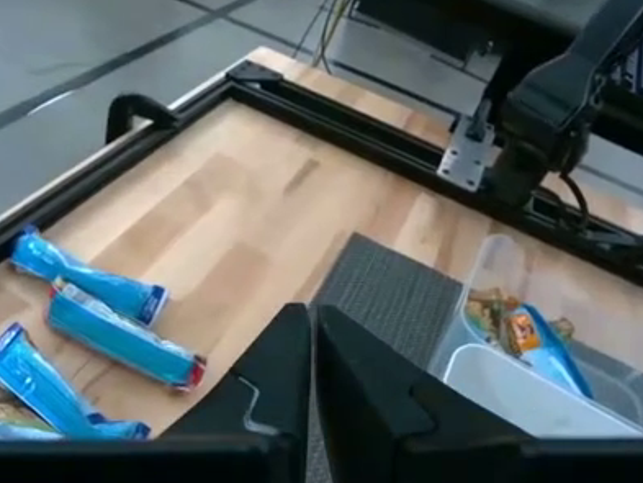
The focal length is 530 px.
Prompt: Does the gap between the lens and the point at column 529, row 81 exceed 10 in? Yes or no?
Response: yes

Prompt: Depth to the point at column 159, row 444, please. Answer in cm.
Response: 3.5 cm

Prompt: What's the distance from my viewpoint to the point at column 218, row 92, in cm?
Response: 65.5 cm

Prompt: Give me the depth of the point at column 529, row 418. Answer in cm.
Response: 38.5 cm

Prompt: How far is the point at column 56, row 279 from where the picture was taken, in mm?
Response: 376 mm

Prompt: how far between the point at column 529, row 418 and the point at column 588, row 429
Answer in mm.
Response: 35 mm

